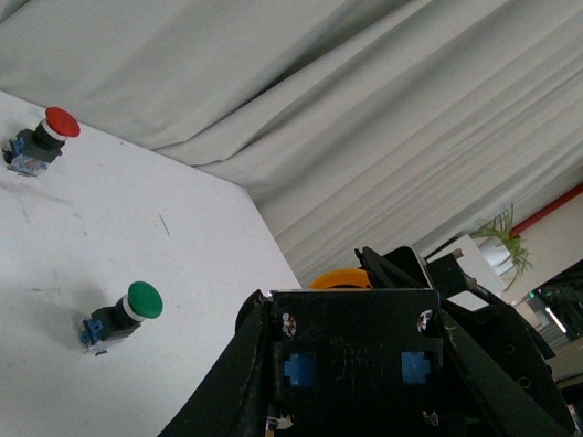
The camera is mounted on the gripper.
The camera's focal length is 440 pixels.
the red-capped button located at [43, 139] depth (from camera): 18.0 in.
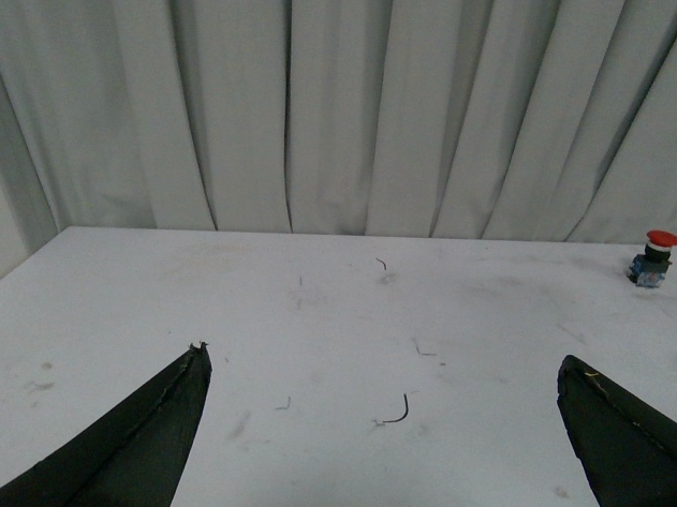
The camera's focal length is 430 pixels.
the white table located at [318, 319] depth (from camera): 20.3 in.
